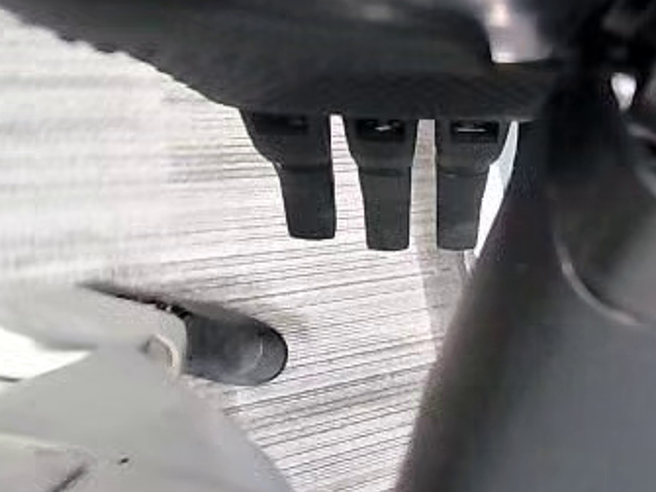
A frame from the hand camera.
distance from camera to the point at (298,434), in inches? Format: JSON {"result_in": 22.1}
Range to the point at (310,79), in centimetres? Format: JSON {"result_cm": 7.0}
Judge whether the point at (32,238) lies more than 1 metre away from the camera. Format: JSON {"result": false}
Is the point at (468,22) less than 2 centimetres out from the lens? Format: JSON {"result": false}
